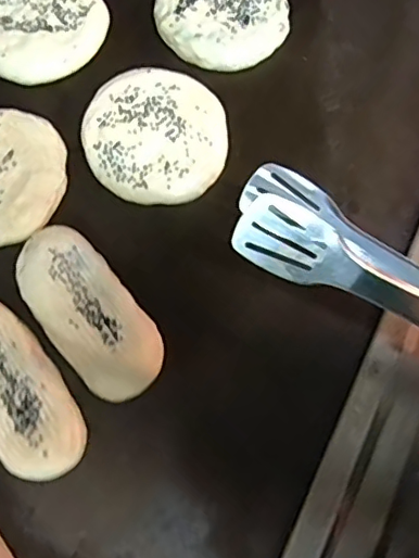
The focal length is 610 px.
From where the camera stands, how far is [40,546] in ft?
1.457

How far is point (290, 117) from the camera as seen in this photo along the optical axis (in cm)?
53.6

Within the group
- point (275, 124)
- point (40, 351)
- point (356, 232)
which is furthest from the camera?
point (275, 124)

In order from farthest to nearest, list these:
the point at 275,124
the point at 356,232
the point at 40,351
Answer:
1. the point at 275,124
2. the point at 40,351
3. the point at 356,232

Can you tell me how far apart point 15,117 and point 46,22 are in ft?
0.325

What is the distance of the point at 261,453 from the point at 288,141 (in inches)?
10.14

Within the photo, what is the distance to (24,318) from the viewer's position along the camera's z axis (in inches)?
18.88

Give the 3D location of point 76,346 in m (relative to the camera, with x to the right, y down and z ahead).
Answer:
(-0.099, 0.050, 0.457)

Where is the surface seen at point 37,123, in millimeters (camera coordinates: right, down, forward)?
(-147, -133, 512)

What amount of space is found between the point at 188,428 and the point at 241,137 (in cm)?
24.5

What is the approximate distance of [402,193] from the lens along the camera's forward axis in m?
0.516

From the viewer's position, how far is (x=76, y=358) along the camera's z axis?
459 mm

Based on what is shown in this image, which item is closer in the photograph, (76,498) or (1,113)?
(76,498)

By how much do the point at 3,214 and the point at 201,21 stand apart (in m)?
0.241

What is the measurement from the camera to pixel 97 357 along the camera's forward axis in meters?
0.455

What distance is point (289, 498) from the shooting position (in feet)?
1.520

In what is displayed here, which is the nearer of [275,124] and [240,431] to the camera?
[240,431]

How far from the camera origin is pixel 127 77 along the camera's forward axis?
0.516m

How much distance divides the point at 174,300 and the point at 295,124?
0.626 ft

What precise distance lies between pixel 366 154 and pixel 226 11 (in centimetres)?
17.8

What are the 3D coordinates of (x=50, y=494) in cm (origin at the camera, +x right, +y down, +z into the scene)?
(-11.6, 15.6, 45.5)

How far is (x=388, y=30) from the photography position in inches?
21.93
